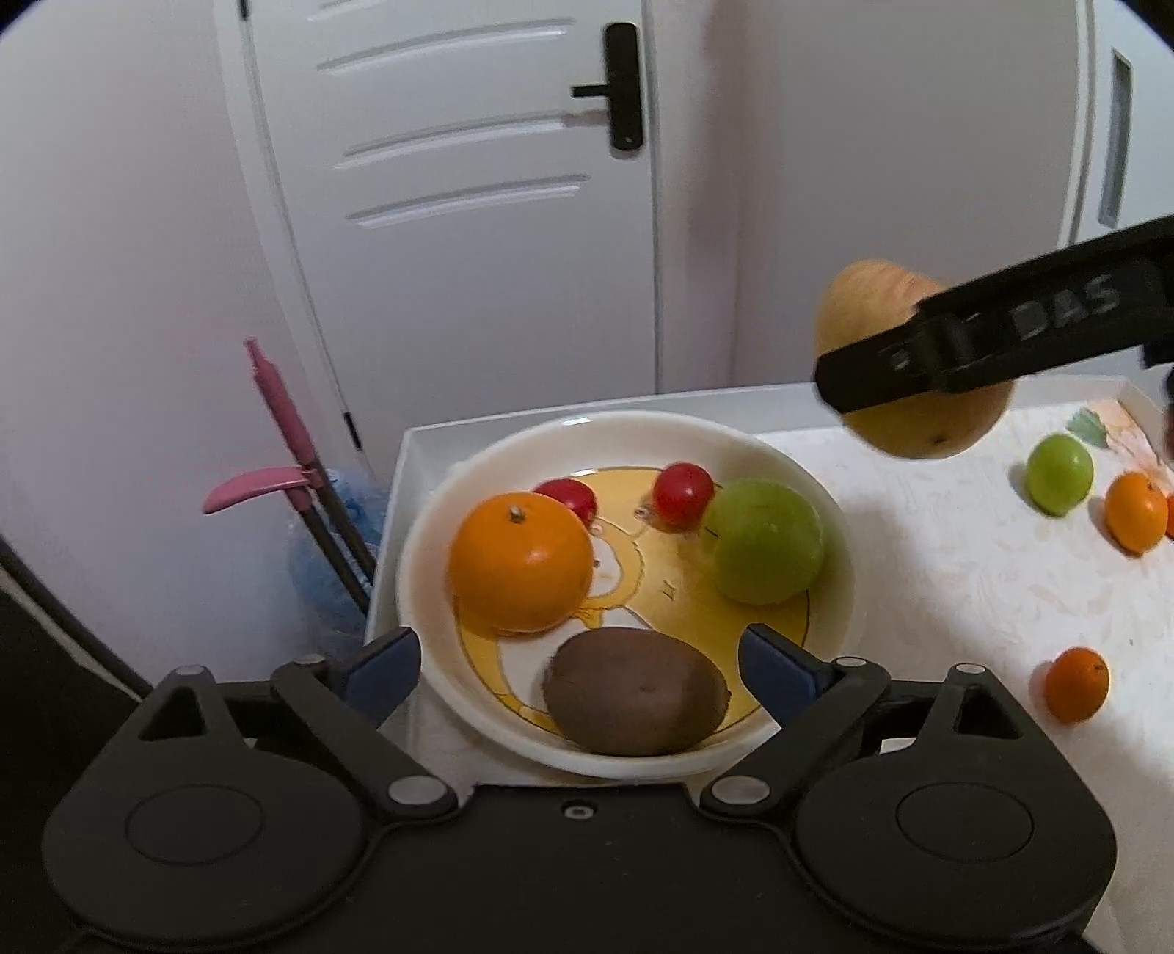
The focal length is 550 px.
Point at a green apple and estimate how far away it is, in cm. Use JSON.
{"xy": [767, 541], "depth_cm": 20.3}
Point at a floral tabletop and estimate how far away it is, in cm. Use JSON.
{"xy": [954, 558], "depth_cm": 24.8}
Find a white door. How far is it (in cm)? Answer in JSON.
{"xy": [478, 184], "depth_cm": 92.3}
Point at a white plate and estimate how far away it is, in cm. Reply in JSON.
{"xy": [830, 507], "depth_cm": 23.7}
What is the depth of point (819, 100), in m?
0.600
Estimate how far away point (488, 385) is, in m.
1.243
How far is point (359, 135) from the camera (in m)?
0.809
